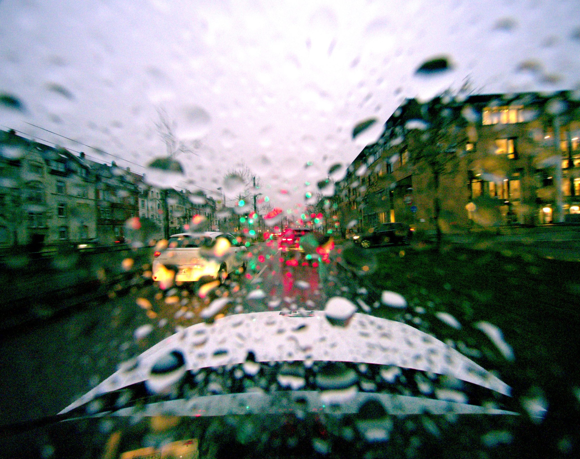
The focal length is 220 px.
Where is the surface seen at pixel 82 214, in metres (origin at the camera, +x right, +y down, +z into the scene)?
(-37.07, -2.44, 38.06)

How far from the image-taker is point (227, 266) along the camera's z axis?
20.7ft

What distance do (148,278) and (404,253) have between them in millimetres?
9106

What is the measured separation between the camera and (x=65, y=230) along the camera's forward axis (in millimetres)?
35339

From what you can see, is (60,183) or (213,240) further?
(60,183)

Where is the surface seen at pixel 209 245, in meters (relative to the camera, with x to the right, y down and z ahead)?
(-2.10, 0.42, 5.41)

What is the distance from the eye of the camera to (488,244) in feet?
36.3

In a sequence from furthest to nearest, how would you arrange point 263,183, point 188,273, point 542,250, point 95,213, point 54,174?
point 95,213, point 54,174, point 263,183, point 542,250, point 188,273

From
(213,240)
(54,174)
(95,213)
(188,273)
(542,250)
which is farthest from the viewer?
(95,213)

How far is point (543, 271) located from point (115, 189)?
196 ft

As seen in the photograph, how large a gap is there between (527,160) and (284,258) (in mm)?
28904

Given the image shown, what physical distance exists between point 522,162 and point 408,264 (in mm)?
26340

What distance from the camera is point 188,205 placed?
110ft

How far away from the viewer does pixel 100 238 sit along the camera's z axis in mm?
41090

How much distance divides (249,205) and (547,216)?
126 feet

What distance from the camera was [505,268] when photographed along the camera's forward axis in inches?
226

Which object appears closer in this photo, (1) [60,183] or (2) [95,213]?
(1) [60,183]

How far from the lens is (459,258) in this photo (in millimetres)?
7472

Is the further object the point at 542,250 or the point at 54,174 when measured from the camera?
the point at 54,174

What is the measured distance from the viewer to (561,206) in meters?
23.7

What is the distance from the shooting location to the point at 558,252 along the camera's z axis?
24.5 ft

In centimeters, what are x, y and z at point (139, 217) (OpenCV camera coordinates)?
(-3691, -265, 5187)

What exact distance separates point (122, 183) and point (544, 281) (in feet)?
201
